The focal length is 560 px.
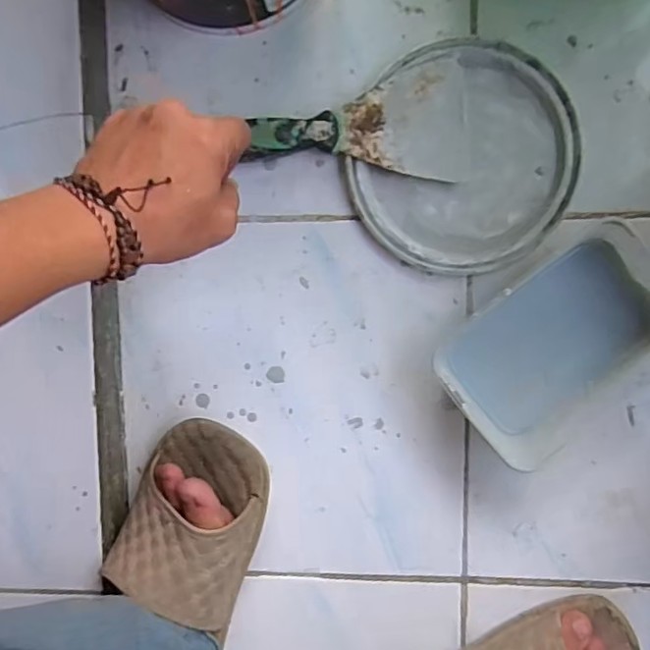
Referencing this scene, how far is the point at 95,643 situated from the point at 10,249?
25.5 cm

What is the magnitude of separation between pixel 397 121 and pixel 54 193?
0.270 metres

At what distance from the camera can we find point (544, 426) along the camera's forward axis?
0.449 m

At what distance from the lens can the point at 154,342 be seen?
0.474 m

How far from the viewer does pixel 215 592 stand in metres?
0.418

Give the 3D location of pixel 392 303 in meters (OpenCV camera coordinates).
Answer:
(0.055, -0.017, 0.459)

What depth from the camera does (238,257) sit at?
0.463 metres

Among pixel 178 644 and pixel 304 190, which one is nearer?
pixel 178 644

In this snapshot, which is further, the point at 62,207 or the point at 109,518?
the point at 109,518

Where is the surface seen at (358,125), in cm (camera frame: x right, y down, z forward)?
(2.6, -15.6, 44.0)

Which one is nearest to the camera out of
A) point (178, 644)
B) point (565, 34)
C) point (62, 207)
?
point (62, 207)

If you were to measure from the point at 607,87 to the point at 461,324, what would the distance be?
0.218m

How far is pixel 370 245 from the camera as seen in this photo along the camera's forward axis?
0.458 m

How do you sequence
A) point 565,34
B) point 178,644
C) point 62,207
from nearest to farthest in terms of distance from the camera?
point 62,207 < point 178,644 < point 565,34

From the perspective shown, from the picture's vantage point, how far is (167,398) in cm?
47.5

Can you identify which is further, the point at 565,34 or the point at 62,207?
the point at 565,34

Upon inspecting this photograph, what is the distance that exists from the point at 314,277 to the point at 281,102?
0.470 ft

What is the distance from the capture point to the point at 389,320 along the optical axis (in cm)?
46.1

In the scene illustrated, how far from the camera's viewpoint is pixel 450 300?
0.455 metres

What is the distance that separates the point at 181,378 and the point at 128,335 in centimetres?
5.7

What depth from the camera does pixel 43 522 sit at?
18.05 inches

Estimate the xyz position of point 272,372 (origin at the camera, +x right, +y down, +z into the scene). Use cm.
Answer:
(-4.4, 4.0, 47.0)

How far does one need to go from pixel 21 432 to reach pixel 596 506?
1.536 feet
